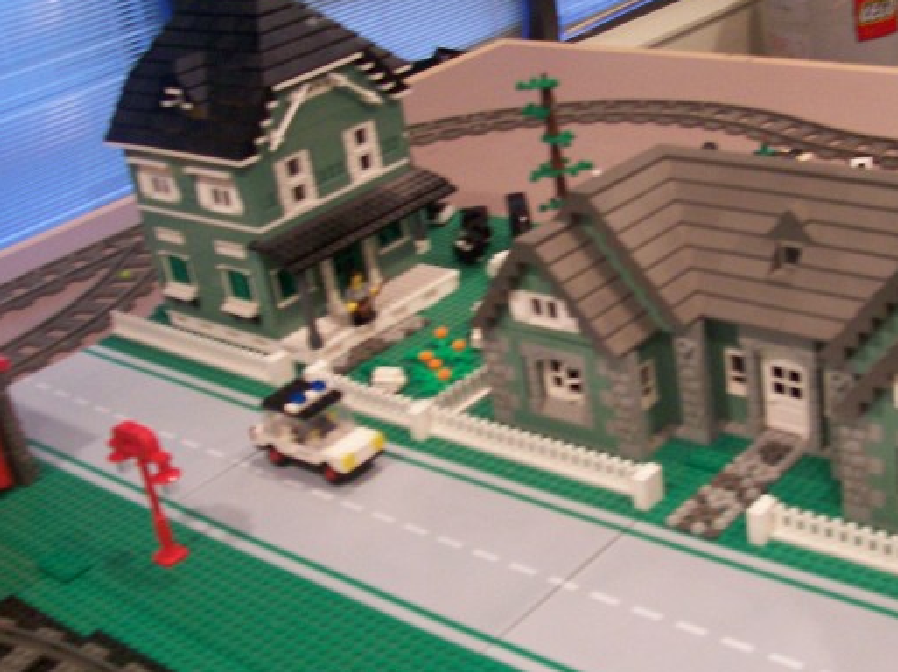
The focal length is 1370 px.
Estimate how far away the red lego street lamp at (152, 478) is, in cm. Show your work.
Edges: (121, 420), (184, 560)
Real size ≈ 8.3 cm
Apparent size = sqrt((184 - 121)^2 + (560 - 420)^2) = 154 px
Distance = focal length * real size / apparent size = 1370 * 8.3 / 154 = 73.8 cm
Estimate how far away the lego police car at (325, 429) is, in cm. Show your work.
Edges: (272, 392), (354, 475)
Real size ≈ 7.1 cm
Apparent size = sqrt((354 - 272)^2 + (475 - 392)^2) = 117 px
Distance = focal length * real size / apparent size = 1370 * 7.1 / 117 = 83.1 cm
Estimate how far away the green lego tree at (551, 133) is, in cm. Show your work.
Edges: (519, 82), (566, 198)
Real size ≈ 9.5 cm
Apparent size = sqrt((566 - 519)^2 + (198 - 82)^2) = 125 px
Distance = focal length * real size / apparent size = 1370 * 9.5 / 125 = 104.1 cm
